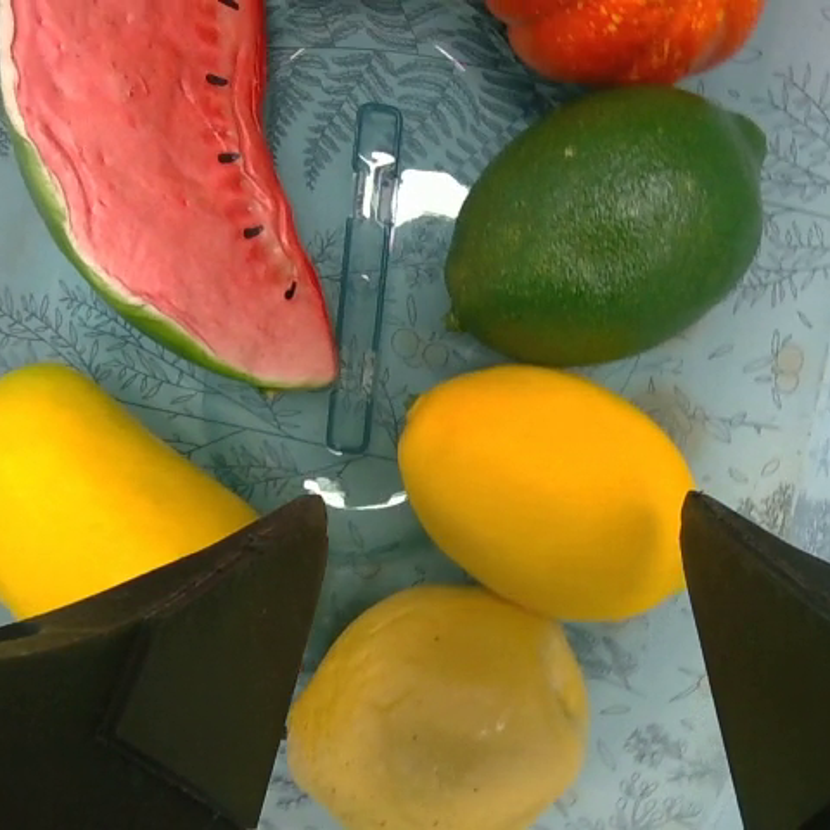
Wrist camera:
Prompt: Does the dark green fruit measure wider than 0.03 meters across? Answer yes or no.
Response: Yes

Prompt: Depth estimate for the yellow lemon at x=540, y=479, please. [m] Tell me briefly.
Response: Approximately 0.165 meters.

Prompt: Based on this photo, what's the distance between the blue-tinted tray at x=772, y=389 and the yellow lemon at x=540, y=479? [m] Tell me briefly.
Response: About 0.108 meters.

